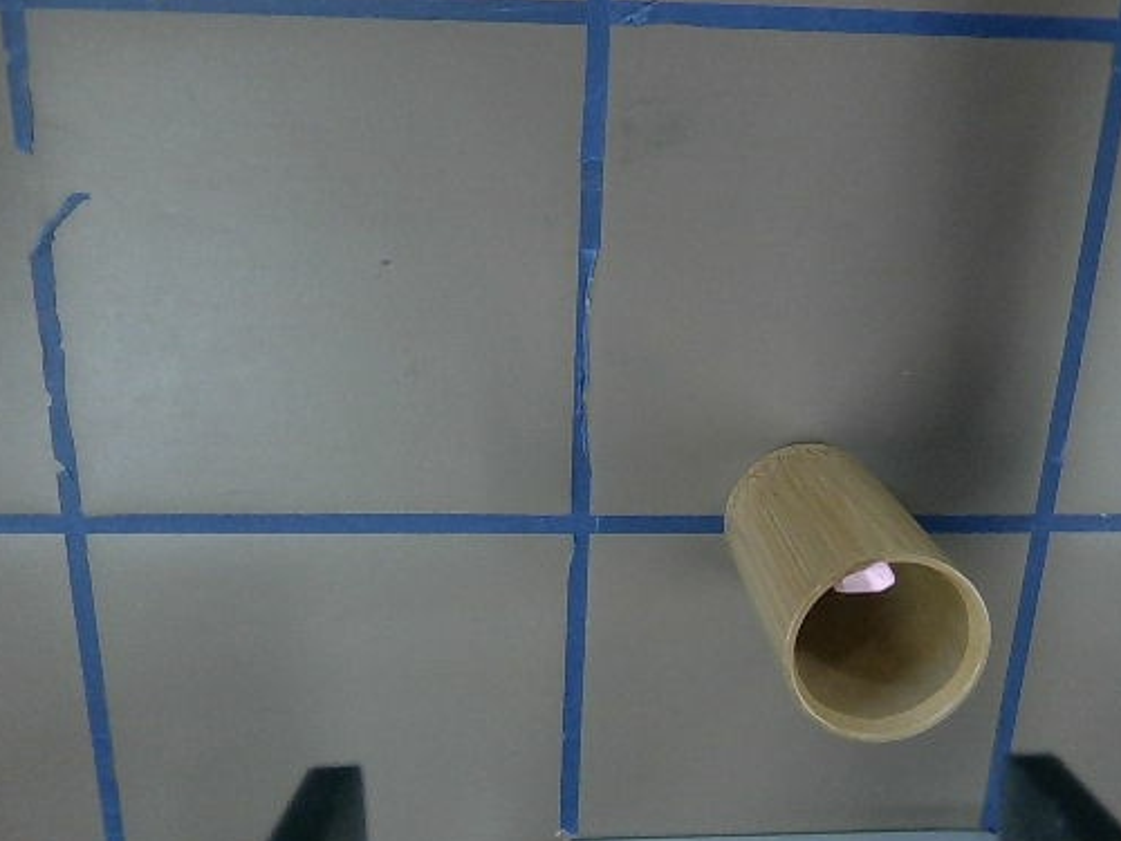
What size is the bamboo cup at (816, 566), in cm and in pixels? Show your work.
Actual size ≈ 14.2 cm
Edges: (740, 481), (949, 714)
Size in the image = √((949 - 740)² + (714 - 481)²) = 313 px
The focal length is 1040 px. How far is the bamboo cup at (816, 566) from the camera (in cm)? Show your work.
Depth = focal length · actual size / size in the image = 1040 · 14.2 / 313 = 47.2 cm
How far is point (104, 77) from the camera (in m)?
0.44
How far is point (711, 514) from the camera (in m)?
0.52
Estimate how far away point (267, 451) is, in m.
0.50
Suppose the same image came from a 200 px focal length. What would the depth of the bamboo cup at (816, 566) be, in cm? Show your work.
Depth = focal length · actual size / size in the image = 200 · 14.2 / 313 = 9.1 cm
